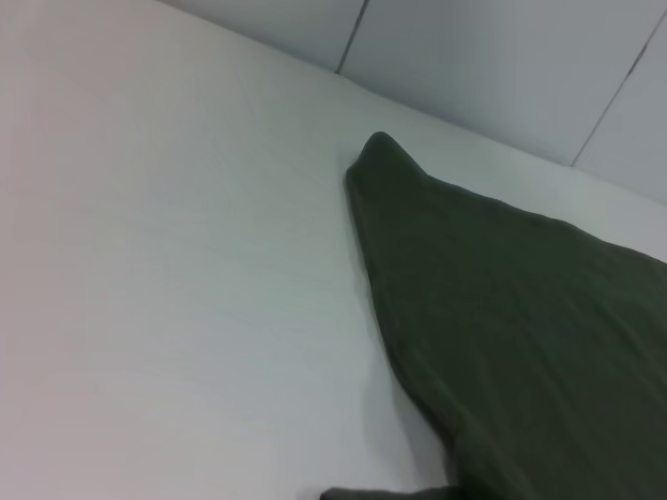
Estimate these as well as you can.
**From where this photo was taken, how far away is pixel (240, 47)? (in inches)**
32

**How far away does pixel (521, 455) sit from the point where this was shot? (in inches)**
12

**Estimate depth: pixel (100, 149). (in inches)**
16

**Which has the lower depth value, pixel (301, 21) or pixel (231, 187)?**
pixel (231, 187)

**how far pixel (301, 21) from pixel (231, 187)
(in inches)**
20

**ok so pixel (397, 133) and pixel (235, 409), which one is further away from the camera in this shot**
pixel (397, 133)

**how far pixel (235, 409) from pixel (397, 133)
(in inches)**
22

**What's the straight distance from pixel (100, 149) over to pixel (521, 455)? (in inches)**
12

